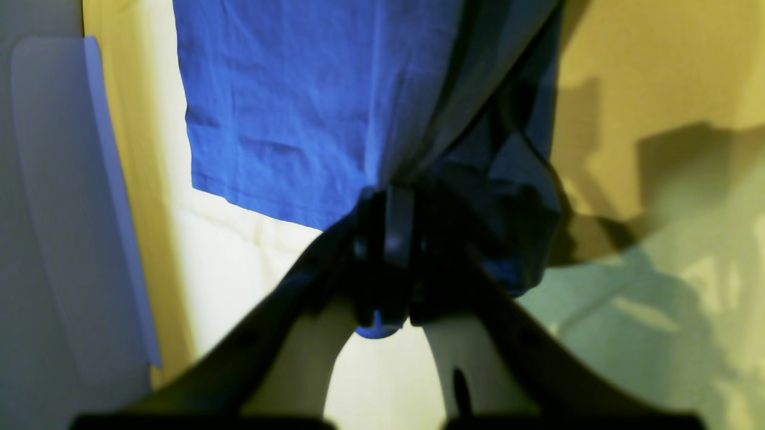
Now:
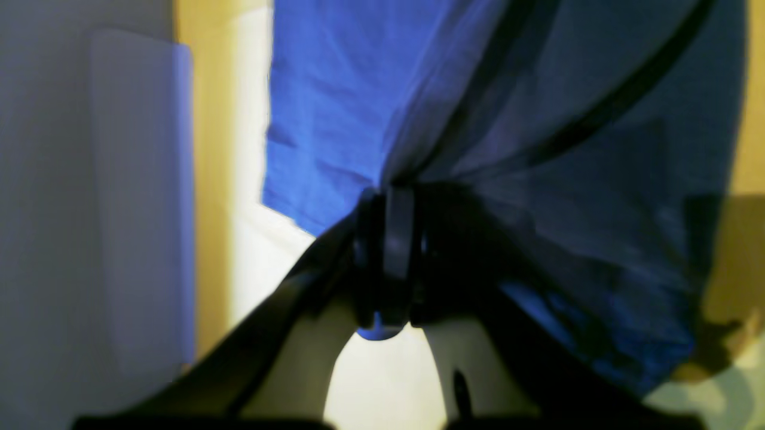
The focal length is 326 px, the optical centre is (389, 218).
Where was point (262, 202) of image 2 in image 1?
[196, 186]
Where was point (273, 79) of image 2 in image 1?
[186, 62]
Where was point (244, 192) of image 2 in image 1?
[178, 180]
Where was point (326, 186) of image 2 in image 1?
[253, 159]
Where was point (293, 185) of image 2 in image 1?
[223, 164]
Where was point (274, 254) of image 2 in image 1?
[217, 235]
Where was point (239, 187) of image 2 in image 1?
[172, 176]
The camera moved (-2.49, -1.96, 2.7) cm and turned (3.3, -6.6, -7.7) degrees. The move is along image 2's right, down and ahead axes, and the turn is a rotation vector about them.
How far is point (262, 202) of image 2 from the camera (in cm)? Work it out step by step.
Same point in image 1: (196, 186)
Lens distortion: small
Without the rotation = (196, 186) rotated by (-3.3, 6.6, 7.7) degrees = (249, 185)
Parallax in y = 185 - 202 = -17 px
Pixels from centre = 185 - 218 = -33 px
Depth = (focal length × move down - pixels from centre × move ahead) / parallax = (326 × (-1.96) - (-33) × 2.7) / (-17) = (-638.96 - (-89.1)) / (-17) = -549.86 / (-17) = 32.3 cm
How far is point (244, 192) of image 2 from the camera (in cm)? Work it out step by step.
Same point in image 1: (178, 180)
Lens distortion: small
Without the rotation = (178, 180) rotated by (-3.3, 6.6, 7.7) degrees = (234, 177)
Parallax in y = 177 - 192 = -15 px
Pixels from centre = 177 - 218 = -41 px
Depth = (focal length × move down - pixels from centre × move ahead) / parallax = (326 × (-1.96) - (-41) × 2.7) / (-15) = (-638.96 - (-110.7)) / (-15) = -528.26 / (-15) = 35.2 cm
